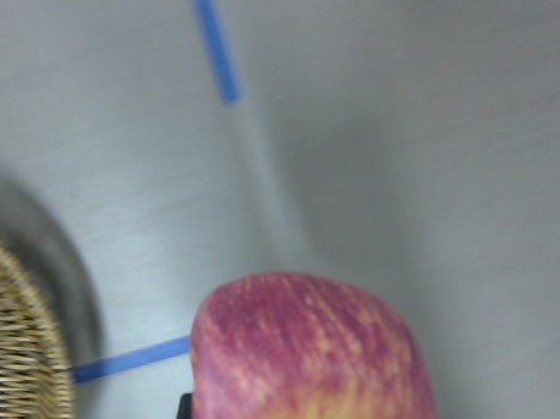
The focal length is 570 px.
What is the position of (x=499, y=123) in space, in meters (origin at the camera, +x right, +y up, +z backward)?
(0.114, 0.044, -0.306)

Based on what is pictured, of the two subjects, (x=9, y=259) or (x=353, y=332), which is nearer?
(x=353, y=332)

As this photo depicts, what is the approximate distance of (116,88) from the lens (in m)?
0.303

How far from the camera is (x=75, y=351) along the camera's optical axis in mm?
318

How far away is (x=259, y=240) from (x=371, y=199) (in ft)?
0.210

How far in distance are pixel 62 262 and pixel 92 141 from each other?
0.070 metres

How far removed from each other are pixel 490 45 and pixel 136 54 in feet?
0.603

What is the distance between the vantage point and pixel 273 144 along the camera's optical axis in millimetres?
306

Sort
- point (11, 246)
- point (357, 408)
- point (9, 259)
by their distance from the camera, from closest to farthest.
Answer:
point (357, 408), point (9, 259), point (11, 246)

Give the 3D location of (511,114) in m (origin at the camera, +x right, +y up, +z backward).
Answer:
(0.120, 0.049, -0.305)

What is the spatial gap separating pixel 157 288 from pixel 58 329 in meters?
0.064

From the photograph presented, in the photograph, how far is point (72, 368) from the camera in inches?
12.54

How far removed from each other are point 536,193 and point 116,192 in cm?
22.6

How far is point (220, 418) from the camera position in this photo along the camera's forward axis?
0.354ft

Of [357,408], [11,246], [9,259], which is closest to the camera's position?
[357,408]

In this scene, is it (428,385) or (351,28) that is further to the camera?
(351,28)

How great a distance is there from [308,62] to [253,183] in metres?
0.069

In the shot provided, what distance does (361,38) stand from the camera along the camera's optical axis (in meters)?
0.301

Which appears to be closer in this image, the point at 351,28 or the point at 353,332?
the point at 353,332

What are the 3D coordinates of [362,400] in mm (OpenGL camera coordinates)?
(16, -37, -109)

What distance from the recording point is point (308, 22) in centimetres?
29.9

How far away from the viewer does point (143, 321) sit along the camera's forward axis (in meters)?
0.317

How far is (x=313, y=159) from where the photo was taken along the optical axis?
307mm
